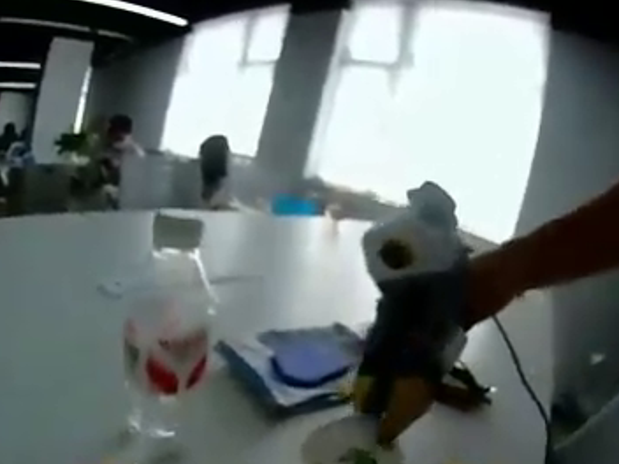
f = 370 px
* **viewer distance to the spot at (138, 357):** 0.21 m.
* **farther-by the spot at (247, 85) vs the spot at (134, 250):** 2.91 m.
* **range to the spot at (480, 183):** 2.39 m.
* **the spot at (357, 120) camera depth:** 2.98 m.
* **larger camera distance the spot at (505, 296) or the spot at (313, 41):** The spot at (313, 41).
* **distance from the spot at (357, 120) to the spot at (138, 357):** 2.99 m.
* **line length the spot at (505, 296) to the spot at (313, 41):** 3.39 m.
